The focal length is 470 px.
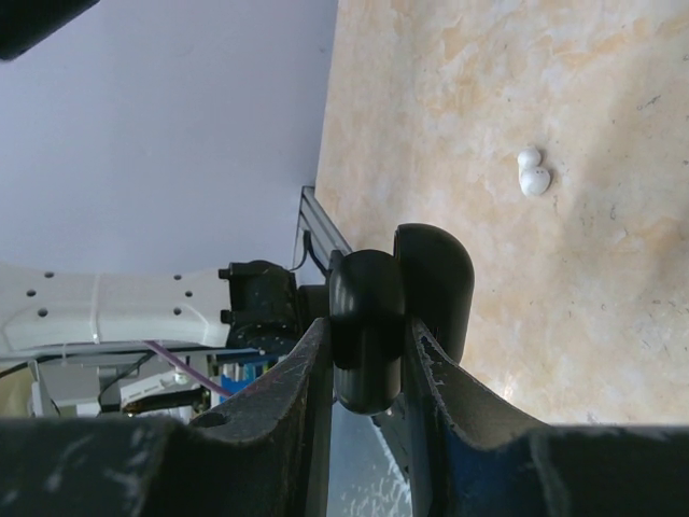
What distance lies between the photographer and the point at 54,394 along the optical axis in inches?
31.57

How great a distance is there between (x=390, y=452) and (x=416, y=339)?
0.373m

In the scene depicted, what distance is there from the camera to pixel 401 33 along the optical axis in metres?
0.441

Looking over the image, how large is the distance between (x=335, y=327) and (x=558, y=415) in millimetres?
181

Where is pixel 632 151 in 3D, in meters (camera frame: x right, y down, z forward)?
(0.135, -0.050, 0.206)

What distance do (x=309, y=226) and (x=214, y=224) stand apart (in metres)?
0.155

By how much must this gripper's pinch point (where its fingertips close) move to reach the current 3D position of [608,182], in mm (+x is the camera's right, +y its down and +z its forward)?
(121, -59, 70)

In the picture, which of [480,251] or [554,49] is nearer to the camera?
[554,49]

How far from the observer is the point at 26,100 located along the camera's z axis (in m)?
0.623

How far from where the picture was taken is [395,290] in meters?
0.131

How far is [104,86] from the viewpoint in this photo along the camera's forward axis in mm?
639

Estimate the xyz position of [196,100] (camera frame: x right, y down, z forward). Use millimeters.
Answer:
(-207, -223, 677)

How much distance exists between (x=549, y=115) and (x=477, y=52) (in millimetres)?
95

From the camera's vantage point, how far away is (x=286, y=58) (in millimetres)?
683

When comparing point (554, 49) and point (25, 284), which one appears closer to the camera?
point (554, 49)

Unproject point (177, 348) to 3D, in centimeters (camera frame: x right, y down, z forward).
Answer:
(-17.7, 9.6, 51.3)

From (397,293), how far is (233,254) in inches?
27.69

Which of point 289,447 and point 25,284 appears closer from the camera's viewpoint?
point 289,447

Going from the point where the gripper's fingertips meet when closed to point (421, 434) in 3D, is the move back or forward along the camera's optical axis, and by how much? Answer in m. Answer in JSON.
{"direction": "back", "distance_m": 0.053}

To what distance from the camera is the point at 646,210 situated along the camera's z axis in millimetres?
199

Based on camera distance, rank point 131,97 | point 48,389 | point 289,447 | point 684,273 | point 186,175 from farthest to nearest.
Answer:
point 48,389 > point 186,175 > point 131,97 > point 684,273 > point 289,447

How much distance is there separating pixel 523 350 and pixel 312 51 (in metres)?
0.567

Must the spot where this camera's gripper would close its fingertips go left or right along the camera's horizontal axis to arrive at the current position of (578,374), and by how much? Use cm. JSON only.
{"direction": "right", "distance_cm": 11.5}

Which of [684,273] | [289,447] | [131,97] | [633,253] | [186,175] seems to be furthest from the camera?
[186,175]

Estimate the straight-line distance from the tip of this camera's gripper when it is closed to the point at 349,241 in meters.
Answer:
0.435

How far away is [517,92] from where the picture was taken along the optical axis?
0.928 ft

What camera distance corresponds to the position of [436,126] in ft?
1.238
